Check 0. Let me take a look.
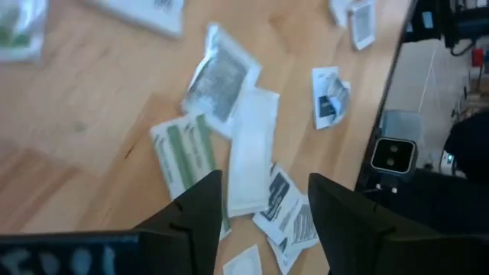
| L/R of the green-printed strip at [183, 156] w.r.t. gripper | left |
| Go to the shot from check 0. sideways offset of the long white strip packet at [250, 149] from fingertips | left by 0.7 cm |
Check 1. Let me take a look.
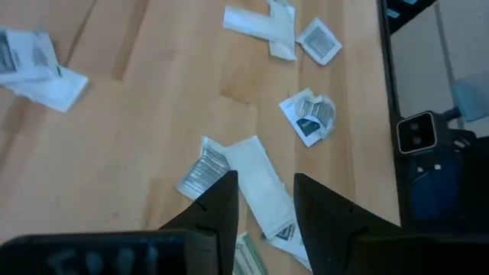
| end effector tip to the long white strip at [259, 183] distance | 12.6 cm |
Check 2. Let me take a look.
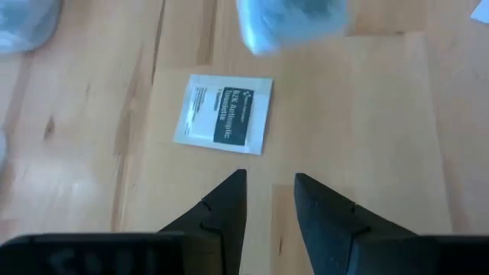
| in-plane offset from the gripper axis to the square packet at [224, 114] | left by 2.5 cm, then up by 1.6 cm |
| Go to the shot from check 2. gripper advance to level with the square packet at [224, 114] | 5.7 cm |
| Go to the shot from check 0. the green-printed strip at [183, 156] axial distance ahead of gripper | 3.5 cm |
